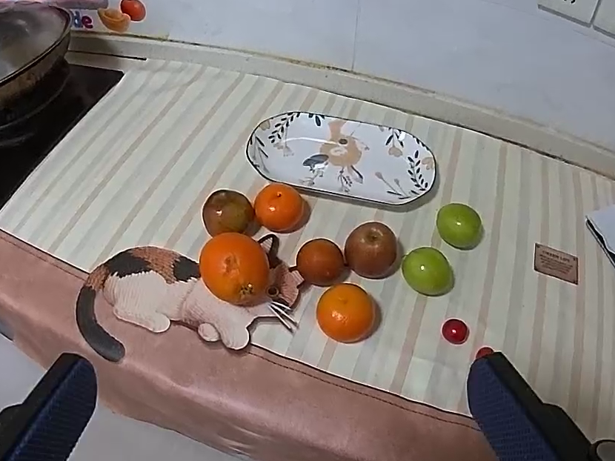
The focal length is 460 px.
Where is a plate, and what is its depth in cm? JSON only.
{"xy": [414, 195], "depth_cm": 61.1}
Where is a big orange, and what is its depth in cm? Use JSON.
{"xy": [234, 269], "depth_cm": 48.8}
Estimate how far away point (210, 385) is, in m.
0.475
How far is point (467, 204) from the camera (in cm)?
62.4
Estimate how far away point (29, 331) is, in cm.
56.9
